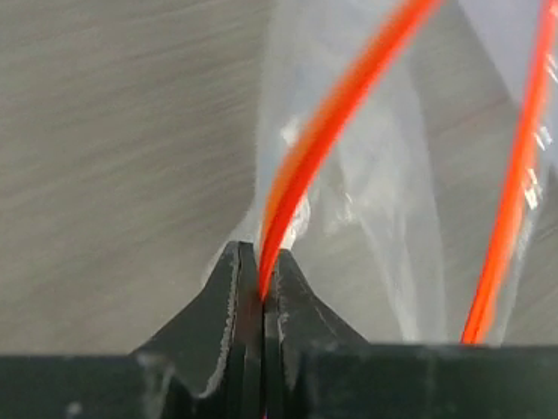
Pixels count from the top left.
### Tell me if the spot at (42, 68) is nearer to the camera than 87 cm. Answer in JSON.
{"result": true}

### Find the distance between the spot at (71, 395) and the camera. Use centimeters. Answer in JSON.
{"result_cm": 3.3}

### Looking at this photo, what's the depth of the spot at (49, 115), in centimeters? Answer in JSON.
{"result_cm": 47.5}

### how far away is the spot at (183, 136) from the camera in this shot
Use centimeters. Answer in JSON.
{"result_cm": 51.5}

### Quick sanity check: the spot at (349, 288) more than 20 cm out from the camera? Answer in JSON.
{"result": true}

